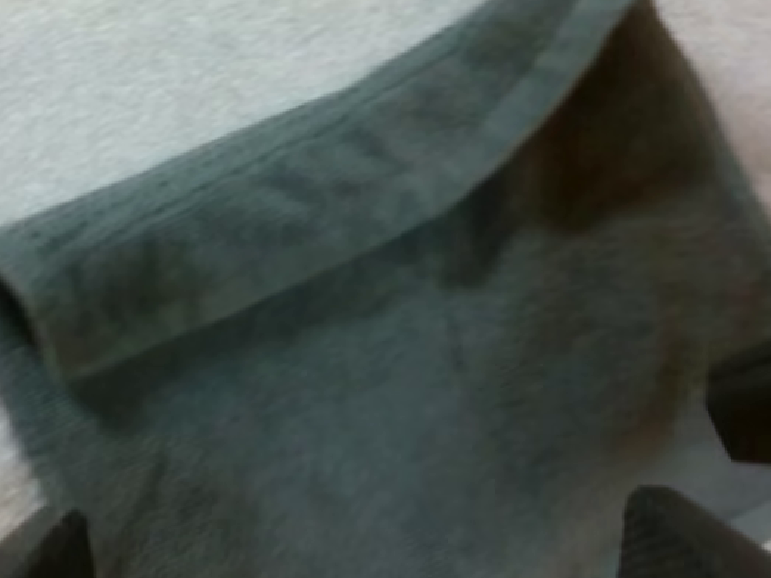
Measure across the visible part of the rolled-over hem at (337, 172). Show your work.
Real span ≈ 5.9 cm
Edges: (305, 105), (373, 246)
Apparent span = √((373 − 305)² + (246 − 105)²) = 157 px
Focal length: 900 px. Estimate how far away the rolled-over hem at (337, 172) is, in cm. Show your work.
Distance = focal length × real span / apparent span = 900 × 5.9 / 157 = 33.8 cm
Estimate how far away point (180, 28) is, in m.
0.331
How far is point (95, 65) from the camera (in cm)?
32.1
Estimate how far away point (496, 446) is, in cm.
32.3
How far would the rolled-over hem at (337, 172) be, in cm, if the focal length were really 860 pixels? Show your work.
Distance = focal length × real span / apparent span = 860 × 5.9 / 157 = 32.3 cm
